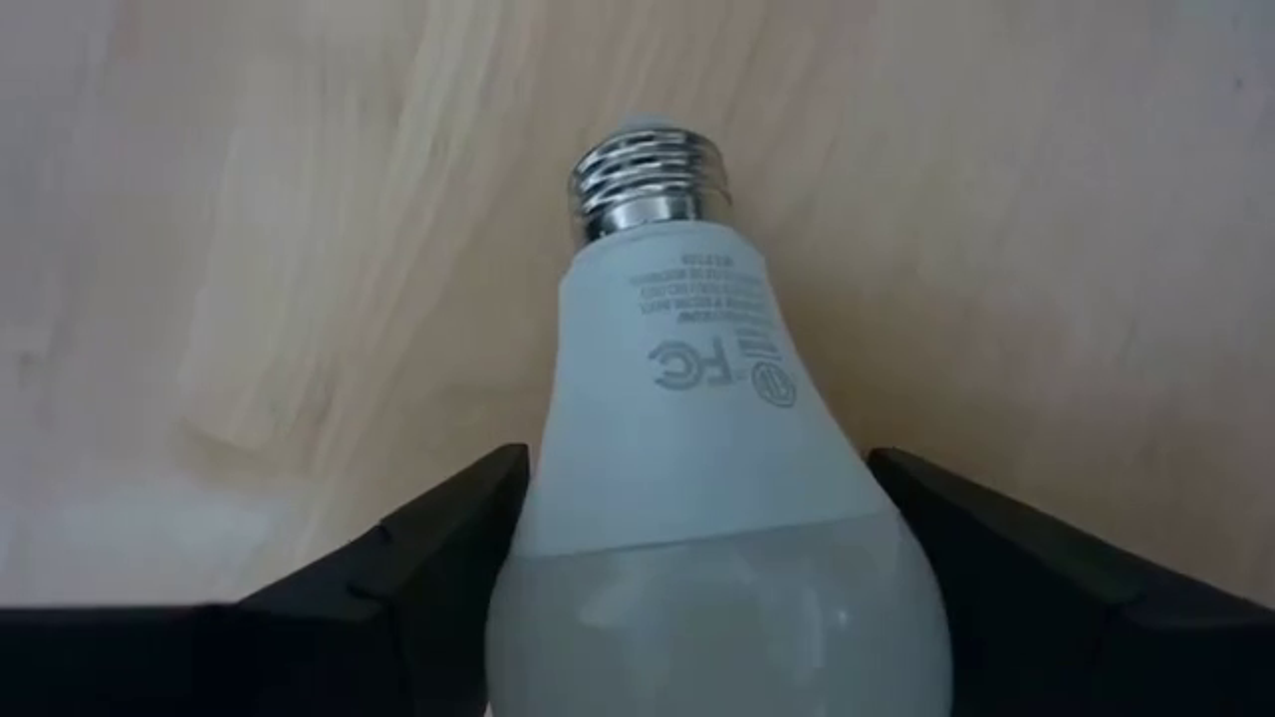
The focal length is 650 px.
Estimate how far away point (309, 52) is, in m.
0.139
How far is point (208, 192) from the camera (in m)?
0.145
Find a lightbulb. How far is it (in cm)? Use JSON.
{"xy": [720, 590], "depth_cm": 6.3}
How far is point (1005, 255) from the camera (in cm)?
10.5
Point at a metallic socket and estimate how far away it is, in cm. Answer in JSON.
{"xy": [648, 178], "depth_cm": 9.5}
